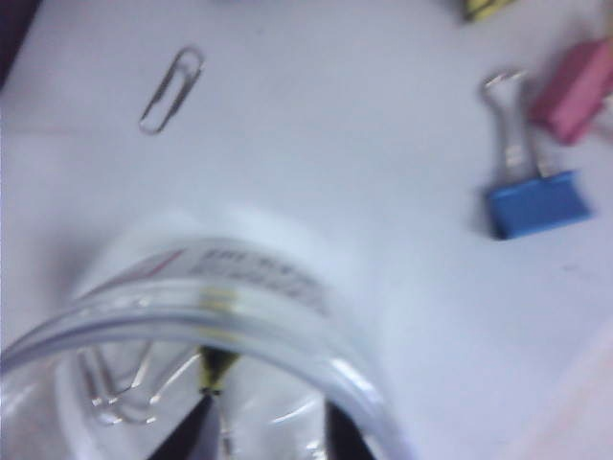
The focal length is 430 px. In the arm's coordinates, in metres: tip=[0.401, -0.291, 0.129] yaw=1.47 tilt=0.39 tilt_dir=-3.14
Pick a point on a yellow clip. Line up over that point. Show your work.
Yellow clip: pixel (216, 369)
Spot straight below the gripper: (288, 343)
Offset right in the image ≈ -0.023 m
Offset up in the image ≈ -0.011 m
Image right, in the arm's axes = (cos(yaw), sin(yaw)) = (cos(1.47), sin(1.47)) = (0.101, 0.995)
Image up, in the arm's axes = (-sin(yaw), cos(yaw)) = (-0.995, 0.101)
Move = offset right × image right + offset up × image up = -0.023 × (0.101, 0.995) + (-0.011) × (-0.995, 0.101) = (0.009, -0.024) m
Goal = tip + move = (0.401, -0.291) + (0.009, -0.024) = (0.410, -0.315) m
Length of the move = √(0.009² + (-0.024)²) = 0.026 m
Lined up before moving (within 0.02 m)? 0.026 ≥ 0.02, so no
